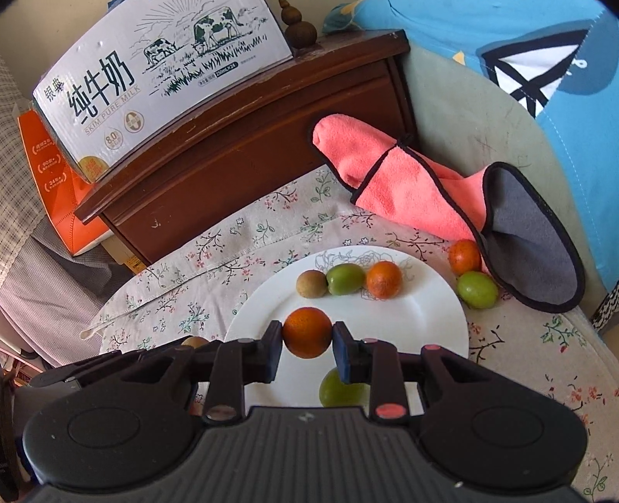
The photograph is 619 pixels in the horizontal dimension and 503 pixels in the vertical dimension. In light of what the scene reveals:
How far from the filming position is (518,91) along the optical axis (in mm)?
140

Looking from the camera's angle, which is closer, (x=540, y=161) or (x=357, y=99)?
(x=540, y=161)

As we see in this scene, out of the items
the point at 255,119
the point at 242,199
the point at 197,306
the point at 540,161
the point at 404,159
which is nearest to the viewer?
the point at 540,161

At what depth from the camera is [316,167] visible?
1.196ft

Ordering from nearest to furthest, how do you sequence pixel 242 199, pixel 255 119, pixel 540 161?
pixel 540 161 < pixel 255 119 < pixel 242 199

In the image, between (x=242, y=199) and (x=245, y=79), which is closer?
(x=245, y=79)

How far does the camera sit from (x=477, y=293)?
0.19 metres

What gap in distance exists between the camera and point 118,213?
343mm

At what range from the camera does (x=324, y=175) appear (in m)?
0.35

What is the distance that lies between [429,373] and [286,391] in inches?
6.32

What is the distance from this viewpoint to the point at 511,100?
6.04 inches

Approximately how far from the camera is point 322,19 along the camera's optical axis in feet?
1.46

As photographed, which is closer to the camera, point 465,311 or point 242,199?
point 465,311

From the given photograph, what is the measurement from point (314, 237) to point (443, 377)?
27.7cm

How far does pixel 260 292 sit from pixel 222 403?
225 mm

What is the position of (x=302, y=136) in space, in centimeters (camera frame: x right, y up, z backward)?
(-0.4, 15.3, -33.3)

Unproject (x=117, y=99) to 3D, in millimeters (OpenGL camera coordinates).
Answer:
(-252, 216, -280)

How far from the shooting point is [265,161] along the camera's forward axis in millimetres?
345

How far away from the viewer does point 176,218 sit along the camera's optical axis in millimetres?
369

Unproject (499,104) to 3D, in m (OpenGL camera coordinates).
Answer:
(0.161, 0.129, -0.173)

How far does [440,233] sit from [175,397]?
257 mm

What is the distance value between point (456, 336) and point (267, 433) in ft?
0.59

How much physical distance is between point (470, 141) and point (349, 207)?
16.6 cm
